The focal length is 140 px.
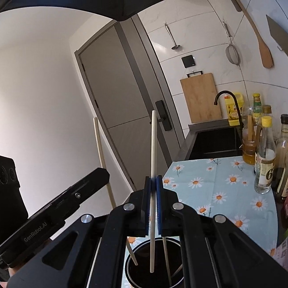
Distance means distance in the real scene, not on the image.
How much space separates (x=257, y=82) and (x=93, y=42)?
155.5 centimetres

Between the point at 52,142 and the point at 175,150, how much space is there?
1.230m

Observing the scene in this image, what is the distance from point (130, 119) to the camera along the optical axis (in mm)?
1393

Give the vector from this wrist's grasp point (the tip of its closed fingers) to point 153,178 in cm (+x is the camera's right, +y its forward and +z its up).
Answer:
(0.0, -0.5, 0.8)

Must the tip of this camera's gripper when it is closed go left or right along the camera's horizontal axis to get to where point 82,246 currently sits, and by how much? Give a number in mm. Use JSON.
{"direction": "left", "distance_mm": 39}

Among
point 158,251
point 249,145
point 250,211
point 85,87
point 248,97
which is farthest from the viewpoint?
point 85,87

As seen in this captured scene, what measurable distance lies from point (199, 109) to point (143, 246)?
1.005 metres

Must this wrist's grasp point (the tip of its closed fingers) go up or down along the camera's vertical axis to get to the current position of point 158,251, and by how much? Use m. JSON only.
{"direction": "down", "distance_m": 0.148}

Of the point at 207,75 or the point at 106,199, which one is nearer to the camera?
the point at 207,75

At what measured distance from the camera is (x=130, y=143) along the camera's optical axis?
5.052 feet

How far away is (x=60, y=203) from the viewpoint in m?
0.084

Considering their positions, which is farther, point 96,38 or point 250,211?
point 96,38

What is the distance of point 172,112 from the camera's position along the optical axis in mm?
1133

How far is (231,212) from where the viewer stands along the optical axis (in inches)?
12.17

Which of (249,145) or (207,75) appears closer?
(249,145)

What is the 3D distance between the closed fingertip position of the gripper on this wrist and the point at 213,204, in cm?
36.5

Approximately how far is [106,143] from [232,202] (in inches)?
61.97

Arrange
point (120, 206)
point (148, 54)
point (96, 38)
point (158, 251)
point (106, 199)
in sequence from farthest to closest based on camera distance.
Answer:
point (106, 199), point (96, 38), point (148, 54), point (158, 251), point (120, 206)

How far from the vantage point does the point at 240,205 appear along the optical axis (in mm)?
312

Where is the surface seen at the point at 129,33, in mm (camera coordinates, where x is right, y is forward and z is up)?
(-156, 940, 1018)

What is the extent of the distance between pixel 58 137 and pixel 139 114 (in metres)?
0.868

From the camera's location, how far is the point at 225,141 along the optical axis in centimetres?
90.6

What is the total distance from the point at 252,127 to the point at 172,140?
892mm

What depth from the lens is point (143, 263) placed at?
6.95 inches

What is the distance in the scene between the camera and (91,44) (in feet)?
3.783

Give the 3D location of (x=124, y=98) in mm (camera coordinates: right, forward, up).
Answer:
(-193, 1300, 456)

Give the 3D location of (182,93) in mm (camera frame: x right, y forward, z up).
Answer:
(305, 1002, 406)
